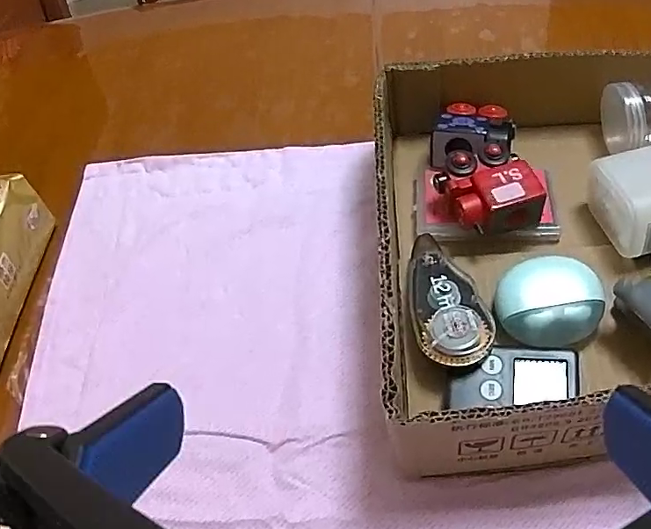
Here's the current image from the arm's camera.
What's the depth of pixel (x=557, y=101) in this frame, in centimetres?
Close to 42.0 centimetres.
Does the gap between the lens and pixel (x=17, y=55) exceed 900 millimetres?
nope
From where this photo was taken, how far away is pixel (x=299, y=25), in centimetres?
Estimated at 57.7 centimetres.
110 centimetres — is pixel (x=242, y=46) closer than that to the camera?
yep
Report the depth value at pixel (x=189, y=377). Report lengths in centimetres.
It's about 36.6 centimetres away.
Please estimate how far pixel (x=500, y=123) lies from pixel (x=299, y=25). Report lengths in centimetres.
The distance is about 26.0 centimetres.
